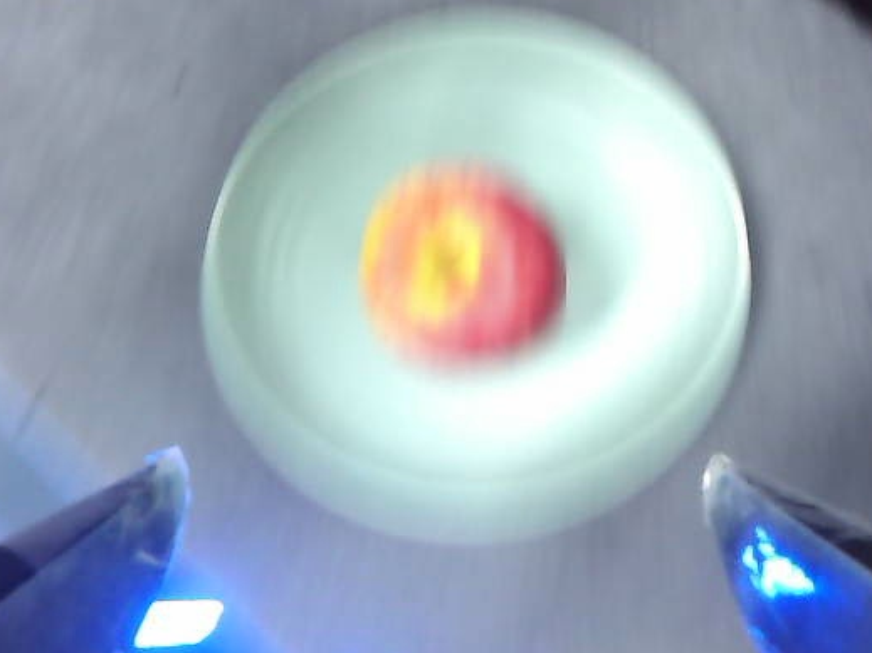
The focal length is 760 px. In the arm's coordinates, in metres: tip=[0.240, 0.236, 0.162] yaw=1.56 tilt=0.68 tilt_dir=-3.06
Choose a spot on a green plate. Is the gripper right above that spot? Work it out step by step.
Green plate: pixel (518, 447)
Going straight down, the gripper lands at: (478, 527)
Gap right in the picture: about 0.016 m
Gap up in the picture: about 0.029 m
Picture right, in the arm's axes = (cos(yaw), sin(yaw)) = (cos(1.56), sin(1.56)) = (0.011, 1.000)
Picture up, in the arm's axes = (-sin(yaw), cos(yaw)) = (-1.000, 0.011)
Move = gap right * picture right + gap up * picture up = 0.016 * (0.011, 1.000) + 0.029 * (-1.000, 0.011) = (-0.029, 0.016) m
New position = tip + move = (0.240, 0.236) + (-0.029, 0.016) = (0.211, 0.252) m
Length of the move = sqrt((-0.029)^2 + 0.016^2) = 0.033 m
Lined up (within 0.02 m)? 0.033 >= 0.02, so no
